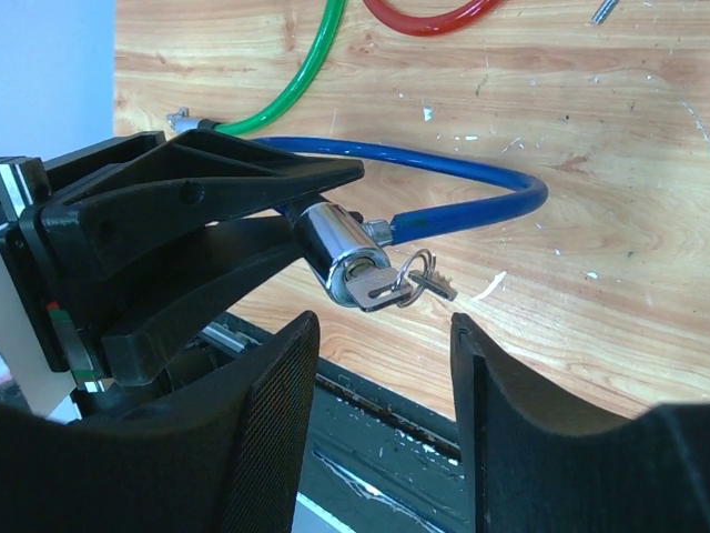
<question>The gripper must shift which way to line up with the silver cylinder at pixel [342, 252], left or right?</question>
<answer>left</answer>
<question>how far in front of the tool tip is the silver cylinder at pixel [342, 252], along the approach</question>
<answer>approx. 2.5 centimeters</answer>
